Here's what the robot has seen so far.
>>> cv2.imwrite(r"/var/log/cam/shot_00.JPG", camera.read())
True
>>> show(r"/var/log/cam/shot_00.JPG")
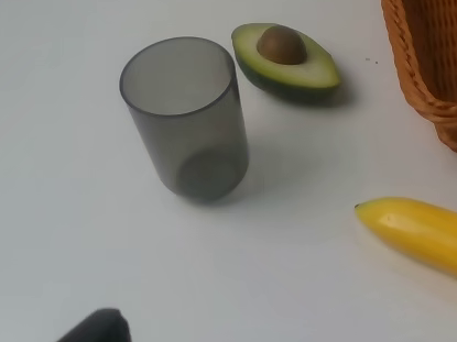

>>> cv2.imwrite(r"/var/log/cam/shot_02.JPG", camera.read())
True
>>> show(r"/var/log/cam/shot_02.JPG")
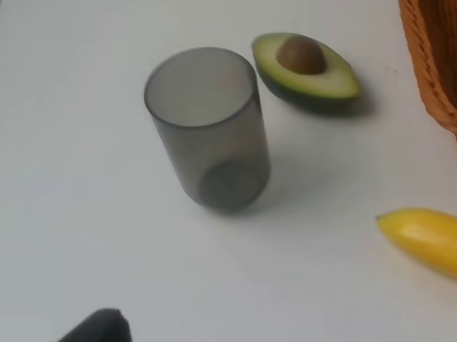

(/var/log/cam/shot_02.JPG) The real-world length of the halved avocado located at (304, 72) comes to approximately 9 centimetres.
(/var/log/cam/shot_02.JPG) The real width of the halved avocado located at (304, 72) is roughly 5 centimetres.
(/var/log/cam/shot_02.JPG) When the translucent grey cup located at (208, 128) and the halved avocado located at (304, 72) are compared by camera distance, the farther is the halved avocado.
